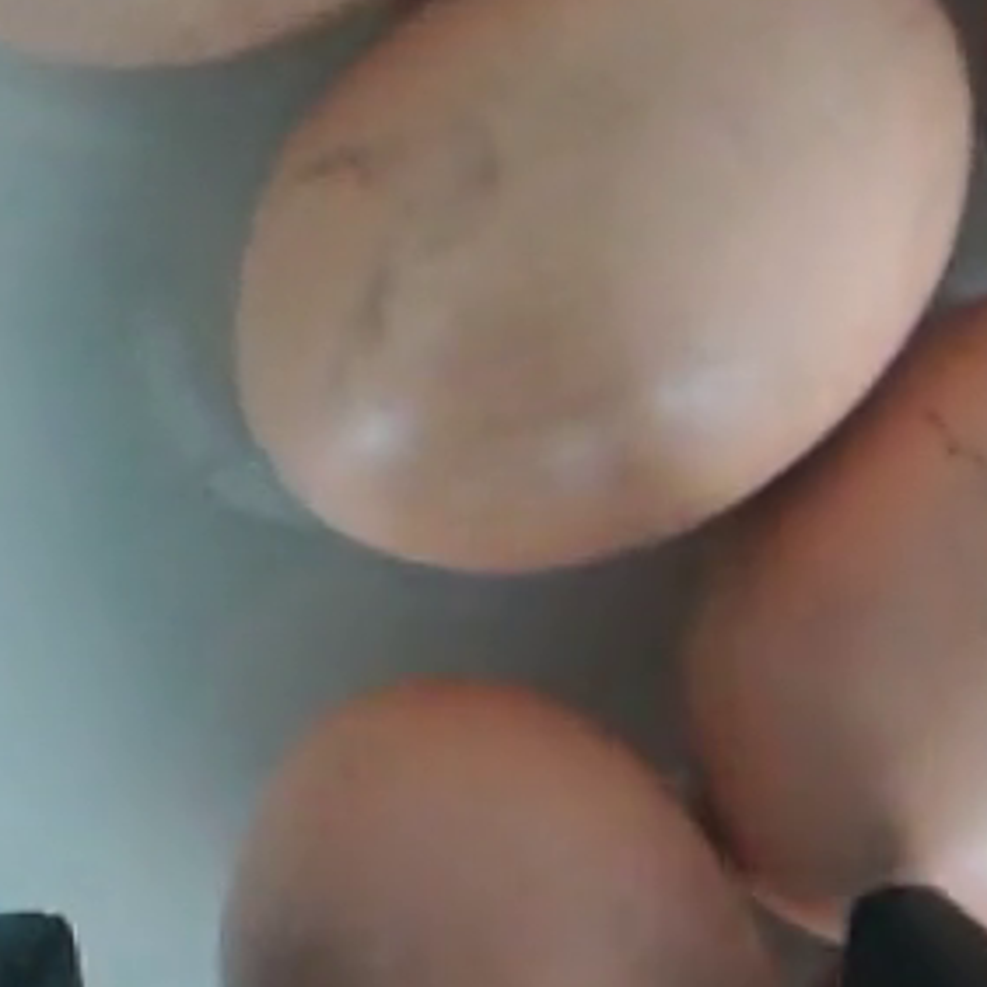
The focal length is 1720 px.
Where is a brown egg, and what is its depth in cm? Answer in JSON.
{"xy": [596, 246], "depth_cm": 10.8}
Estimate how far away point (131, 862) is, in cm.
15.9
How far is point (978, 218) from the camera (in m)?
0.14
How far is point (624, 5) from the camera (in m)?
0.11
